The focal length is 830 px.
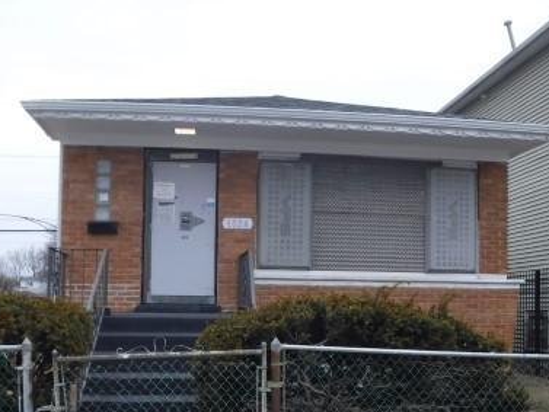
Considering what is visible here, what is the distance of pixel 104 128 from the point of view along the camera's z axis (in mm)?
10661

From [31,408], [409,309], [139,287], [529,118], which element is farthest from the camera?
[529,118]

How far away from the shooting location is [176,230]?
1104cm

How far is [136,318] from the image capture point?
387 inches

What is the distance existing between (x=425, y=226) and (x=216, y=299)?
309 centimetres

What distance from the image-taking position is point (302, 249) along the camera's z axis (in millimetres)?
11157

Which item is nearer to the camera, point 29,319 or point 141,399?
point 29,319

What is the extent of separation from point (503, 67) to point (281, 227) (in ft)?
32.5

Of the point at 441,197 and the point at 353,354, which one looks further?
the point at 441,197

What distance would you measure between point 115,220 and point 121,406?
3656 mm

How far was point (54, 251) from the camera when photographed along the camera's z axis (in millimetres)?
9971

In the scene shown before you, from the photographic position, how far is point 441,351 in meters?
6.08

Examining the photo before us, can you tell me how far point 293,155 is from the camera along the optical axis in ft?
36.7

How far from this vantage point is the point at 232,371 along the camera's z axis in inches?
240

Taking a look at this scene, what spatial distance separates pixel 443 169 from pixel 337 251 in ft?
6.21

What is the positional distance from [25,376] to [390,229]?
23.0ft

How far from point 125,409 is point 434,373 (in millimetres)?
2967

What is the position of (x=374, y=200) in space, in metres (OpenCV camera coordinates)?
(1.39, -0.08, 11.43)

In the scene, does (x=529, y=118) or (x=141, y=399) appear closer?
(x=141, y=399)

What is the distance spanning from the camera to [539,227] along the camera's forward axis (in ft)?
58.3

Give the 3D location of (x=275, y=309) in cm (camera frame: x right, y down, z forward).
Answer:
(1, 81, 649)

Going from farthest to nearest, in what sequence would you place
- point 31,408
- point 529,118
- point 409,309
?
1. point 529,118
2. point 409,309
3. point 31,408

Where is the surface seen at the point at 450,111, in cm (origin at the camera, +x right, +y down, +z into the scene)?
(491, -263, 2299)
